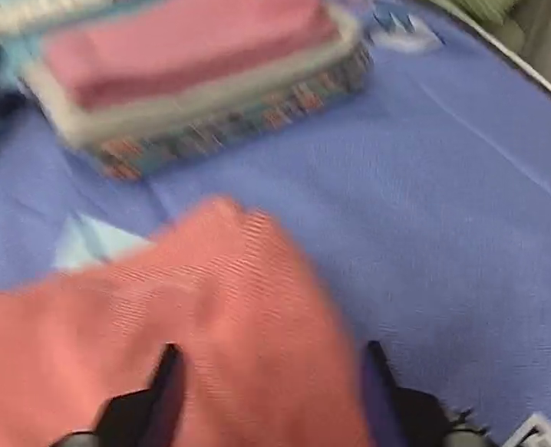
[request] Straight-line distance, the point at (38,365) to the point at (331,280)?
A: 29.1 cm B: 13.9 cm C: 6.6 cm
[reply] B
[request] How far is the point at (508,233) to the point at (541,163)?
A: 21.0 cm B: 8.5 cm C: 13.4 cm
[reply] C
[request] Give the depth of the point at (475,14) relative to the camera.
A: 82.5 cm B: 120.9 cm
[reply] A
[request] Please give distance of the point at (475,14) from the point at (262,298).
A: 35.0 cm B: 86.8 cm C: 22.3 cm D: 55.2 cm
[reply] B
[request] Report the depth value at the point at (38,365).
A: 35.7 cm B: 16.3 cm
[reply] B
